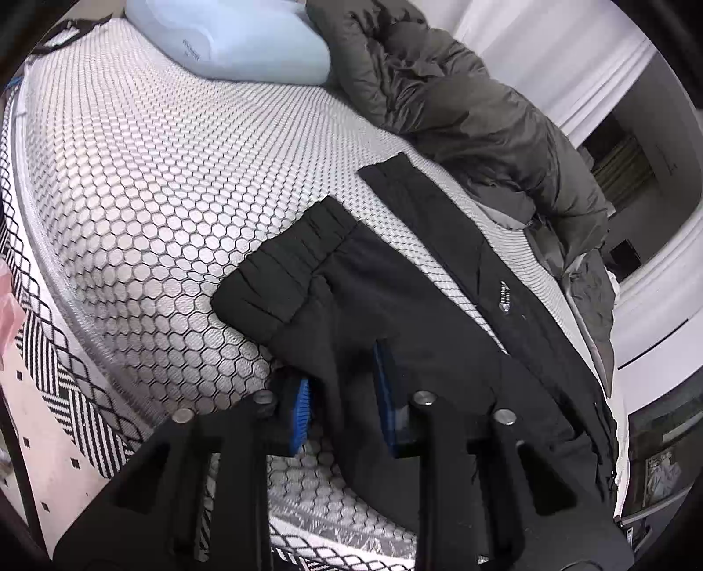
> Is a dark olive puffy jacket visible? Return a boolean.
true
